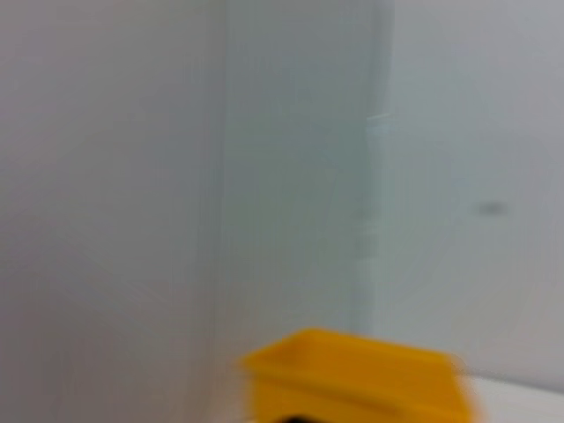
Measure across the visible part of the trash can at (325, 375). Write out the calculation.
Real size ≈ 22.8 cm
Edges: (245, 375), (462, 375)
Size in pixels = 462 - 245 = 217 px
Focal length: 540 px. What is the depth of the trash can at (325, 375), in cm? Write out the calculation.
Distance = focal length * real size / size in pixels = 540 * 22.8 / 217 = 56.7 cm
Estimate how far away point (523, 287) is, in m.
0.805
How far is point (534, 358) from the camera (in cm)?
80.4
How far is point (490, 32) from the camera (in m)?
0.806
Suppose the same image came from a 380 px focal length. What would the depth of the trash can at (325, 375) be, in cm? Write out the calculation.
Distance = focal length * real size / size in pixels = 380 * 22.8 / 217 = 39.9 cm
